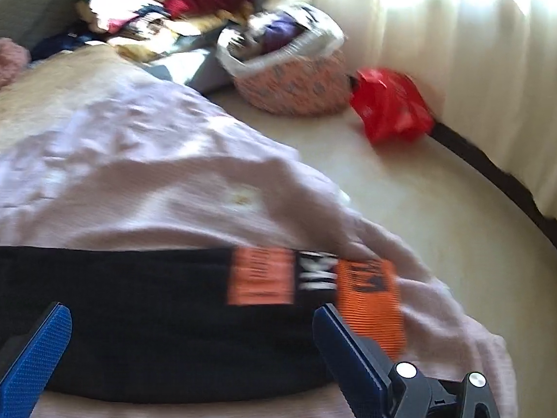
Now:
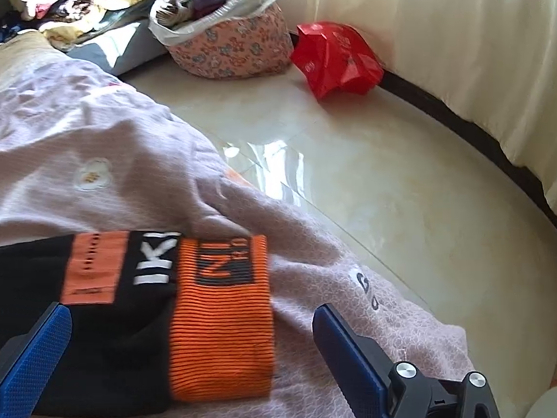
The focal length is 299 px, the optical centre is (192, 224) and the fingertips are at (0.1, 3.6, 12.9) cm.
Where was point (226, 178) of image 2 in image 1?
[359, 215]
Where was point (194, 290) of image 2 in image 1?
[349, 296]
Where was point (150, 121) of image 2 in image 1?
[295, 161]
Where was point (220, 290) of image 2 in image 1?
[368, 296]
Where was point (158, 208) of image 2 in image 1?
[308, 233]
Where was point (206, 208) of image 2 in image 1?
[350, 236]
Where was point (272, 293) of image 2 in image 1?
[397, 300]
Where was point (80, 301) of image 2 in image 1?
[252, 302]
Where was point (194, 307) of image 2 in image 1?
[351, 308]
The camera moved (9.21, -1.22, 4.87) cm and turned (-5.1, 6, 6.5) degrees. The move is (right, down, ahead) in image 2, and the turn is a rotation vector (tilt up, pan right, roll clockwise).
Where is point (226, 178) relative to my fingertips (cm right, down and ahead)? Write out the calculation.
Same point in image 1: (359, 215)
Lens distortion: too large to triangulate
Depth by eye ≈ 17.9 cm
Right of the camera = (x − centre x) × depth / focal length = (226 − 192) × 17.9 / 299 = 2.0 cm
Down from the camera = (y − centre y) × depth / focal length = (178 − 224) × 17.9 / 299 = -2.8 cm
Offset = (right, down, depth) − fingertips = (2.0, -2.8, 17.9) − (0.1, 3.6, 12.9) = (1.9, -6.4, 5.0) cm
Between the fingers? no
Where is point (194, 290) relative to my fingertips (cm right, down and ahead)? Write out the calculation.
Same point in image 1: (349, 296)
Lens distortion: too large to triangulate
Depth by eye ≈ 14.5 cm
Right of the camera = (x − centre x) × depth / focal length = (194 − 192) × 14.5 / 299 = 0.1 cm
Down from the camera = (y − centre y) × depth / focal length = (290 − 224) × 14.5 / 299 = 3.2 cm
Offset = (right, down, depth) − fingertips = (0.1, 3.2, 14.5) − (0.1, 3.6, 12.9) = (0.0, -0.4, 1.6) cm
Between the fingers? no
